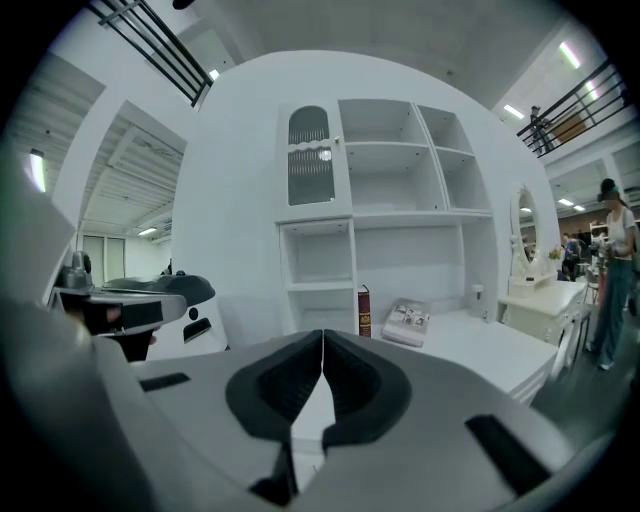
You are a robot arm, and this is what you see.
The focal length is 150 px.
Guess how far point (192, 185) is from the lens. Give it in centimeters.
about 94.2 centimeters

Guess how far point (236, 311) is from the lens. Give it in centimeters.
about 88.8 centimeters

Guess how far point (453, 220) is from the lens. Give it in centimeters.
about 60.4 centimeters

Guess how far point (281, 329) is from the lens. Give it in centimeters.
about 84.7 centimeters

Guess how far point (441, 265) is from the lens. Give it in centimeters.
about 73.4 centimeters

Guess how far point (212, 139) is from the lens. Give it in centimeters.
about 93.4 centimeters

